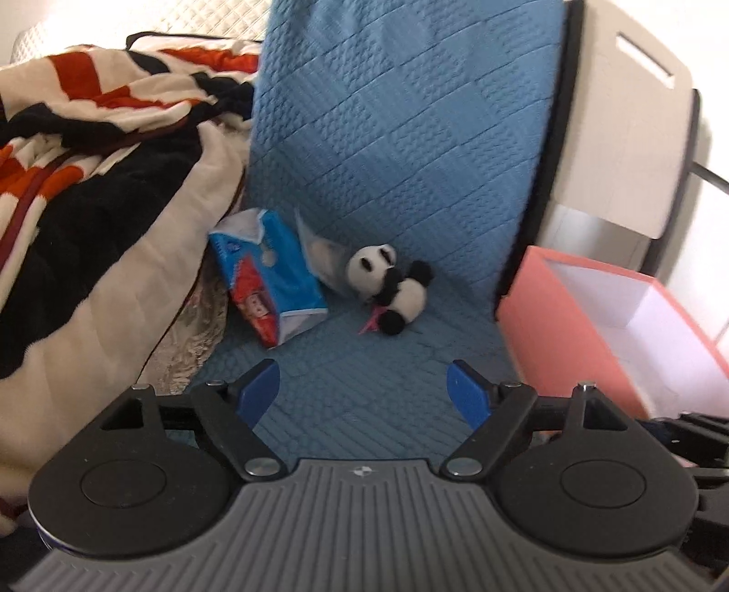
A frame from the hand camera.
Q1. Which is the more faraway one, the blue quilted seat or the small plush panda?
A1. small plush panda

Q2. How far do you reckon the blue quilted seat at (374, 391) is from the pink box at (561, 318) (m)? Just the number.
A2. 0.214

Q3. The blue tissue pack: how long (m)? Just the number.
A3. 0.145

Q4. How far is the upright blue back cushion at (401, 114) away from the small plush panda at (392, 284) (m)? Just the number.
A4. 0.199

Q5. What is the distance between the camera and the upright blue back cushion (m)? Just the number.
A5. 0.353

